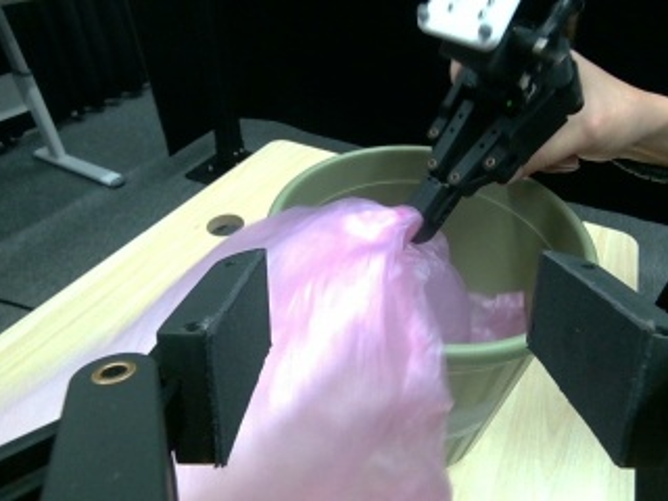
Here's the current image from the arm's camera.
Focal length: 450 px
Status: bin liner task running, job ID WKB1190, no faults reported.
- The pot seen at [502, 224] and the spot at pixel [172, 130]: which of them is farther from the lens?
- the spot at pixel [172, 130]
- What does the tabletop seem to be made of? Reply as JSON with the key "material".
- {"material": "wood"}
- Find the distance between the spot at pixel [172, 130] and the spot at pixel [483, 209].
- 161.7 cm
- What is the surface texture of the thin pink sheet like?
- Wrinkled and slightly shiny
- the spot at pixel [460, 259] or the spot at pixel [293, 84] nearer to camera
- the spot at pixel [460, 259]
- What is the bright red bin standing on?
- The bin is green, not red; it's on a table.
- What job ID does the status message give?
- WKB1190
